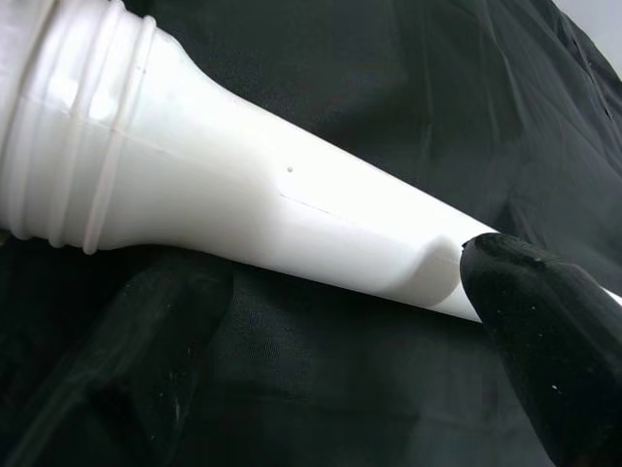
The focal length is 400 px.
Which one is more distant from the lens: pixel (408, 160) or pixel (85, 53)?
Pixel (408, 160).
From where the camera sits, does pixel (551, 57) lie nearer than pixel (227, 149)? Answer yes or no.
No.
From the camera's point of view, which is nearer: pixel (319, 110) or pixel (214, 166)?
Pixel (214, 166).
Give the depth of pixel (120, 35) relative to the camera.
6.3 cm.
